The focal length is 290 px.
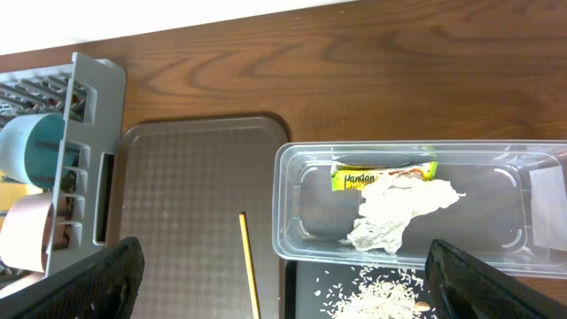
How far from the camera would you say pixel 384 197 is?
0.377m

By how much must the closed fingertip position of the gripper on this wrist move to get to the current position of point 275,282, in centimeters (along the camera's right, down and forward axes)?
(-0.8, 13.9, 30.8)

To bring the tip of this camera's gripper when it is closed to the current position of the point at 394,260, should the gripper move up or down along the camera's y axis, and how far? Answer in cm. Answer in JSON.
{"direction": "down", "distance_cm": 9.2}

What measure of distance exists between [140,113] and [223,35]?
203 millimetres

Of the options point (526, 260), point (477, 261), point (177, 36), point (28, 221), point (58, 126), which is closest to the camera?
point (477, 261)

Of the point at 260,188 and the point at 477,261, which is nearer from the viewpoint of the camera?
the point at 477,261

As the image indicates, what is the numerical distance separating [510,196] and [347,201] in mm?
206

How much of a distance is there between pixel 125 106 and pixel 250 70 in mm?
241

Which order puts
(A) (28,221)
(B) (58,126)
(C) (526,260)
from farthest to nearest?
(B) (58,126)
(A) (28,221)
(C) (526,260)

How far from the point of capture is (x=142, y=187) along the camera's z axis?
1.578ft

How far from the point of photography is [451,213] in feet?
1.232

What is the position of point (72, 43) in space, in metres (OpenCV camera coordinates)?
(-0.423, -0.232, 0.577)

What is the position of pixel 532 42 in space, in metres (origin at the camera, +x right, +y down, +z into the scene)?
(0.353, -0.163, 0.399)

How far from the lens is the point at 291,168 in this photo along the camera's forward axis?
364mm

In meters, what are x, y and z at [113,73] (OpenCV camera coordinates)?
(-0.296, -0.151, 0.505)

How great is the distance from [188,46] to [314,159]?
31.8 centimetres

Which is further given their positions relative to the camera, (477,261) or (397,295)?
(397,295)

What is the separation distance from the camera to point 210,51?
19.86 inches

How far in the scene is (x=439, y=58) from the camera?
0.421 m

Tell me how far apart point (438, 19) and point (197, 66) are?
0.397m

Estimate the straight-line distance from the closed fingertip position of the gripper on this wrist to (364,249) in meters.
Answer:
0.303

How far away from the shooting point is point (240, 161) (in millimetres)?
454

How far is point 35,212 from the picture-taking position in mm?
379

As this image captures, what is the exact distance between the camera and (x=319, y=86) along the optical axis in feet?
1.480

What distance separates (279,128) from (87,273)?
0.384 metres

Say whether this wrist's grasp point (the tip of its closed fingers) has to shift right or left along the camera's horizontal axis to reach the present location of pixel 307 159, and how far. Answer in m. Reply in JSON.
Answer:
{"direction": "right", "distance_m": 0.037}

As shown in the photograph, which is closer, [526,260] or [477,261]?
[477,261]
